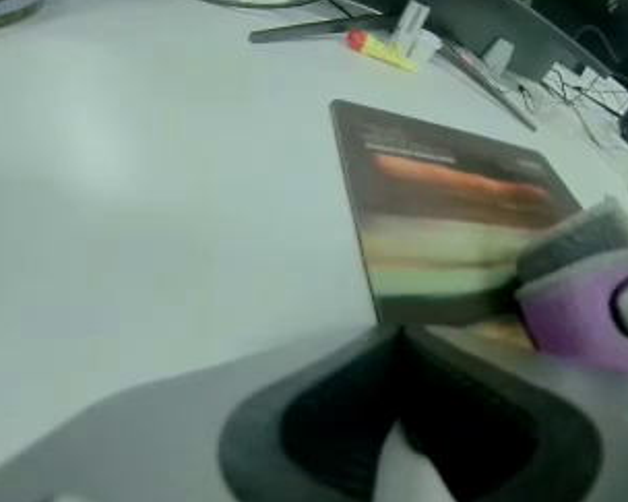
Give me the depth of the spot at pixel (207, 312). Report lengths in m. 0.111 m
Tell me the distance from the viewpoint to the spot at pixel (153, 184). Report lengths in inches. 5.1 in
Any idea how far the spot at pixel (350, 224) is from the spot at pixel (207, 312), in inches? 2.8 in
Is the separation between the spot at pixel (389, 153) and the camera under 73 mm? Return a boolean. false
